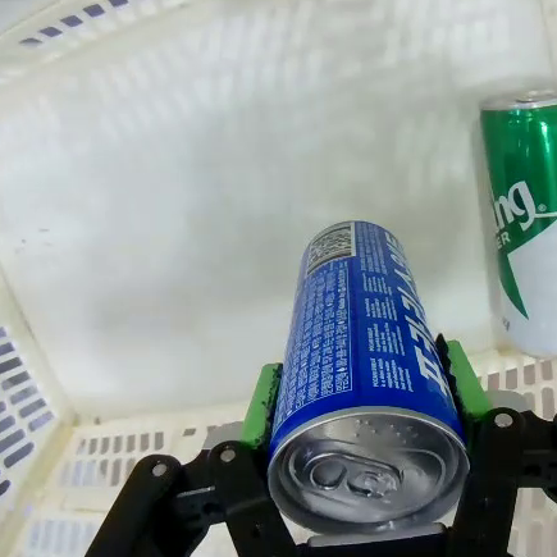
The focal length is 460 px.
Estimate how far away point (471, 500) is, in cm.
8.1
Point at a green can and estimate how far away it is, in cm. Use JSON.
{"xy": [542, 222], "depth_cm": 19.7}
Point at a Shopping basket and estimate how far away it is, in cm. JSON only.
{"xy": [182, 140], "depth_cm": 22.7}
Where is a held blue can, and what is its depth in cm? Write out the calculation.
Position in the image: (360, 319)
Edge pixels: (281, 378), (447, 378)
Size in pixels = 447 - 281 = 166 px
Actual size: about 4.6 cm
Depth = focal length * actual size / size in pixels = 460 * 4.6 / 166 = 12.7 cm
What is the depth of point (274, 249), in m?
0.25
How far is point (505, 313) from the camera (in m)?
0.24
